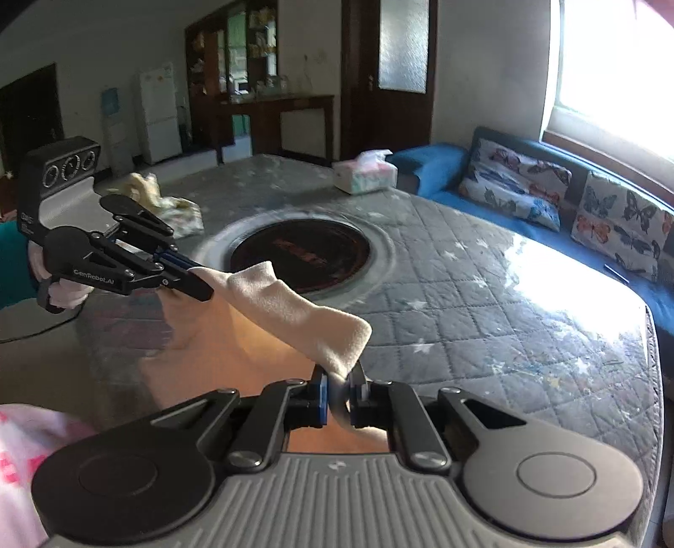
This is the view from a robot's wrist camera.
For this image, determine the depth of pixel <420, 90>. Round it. Estimated at 210 centimeters.
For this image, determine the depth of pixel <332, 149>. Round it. Estimated at 263 centimeters.
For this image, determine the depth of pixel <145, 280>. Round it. Estimated at 21 centimeters.
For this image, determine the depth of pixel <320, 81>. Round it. Estimated at 232 centimeters.
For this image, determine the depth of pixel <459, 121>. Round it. Estimated at 178 centimeters.
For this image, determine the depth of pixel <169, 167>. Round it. Estimated at 339 centimeters.
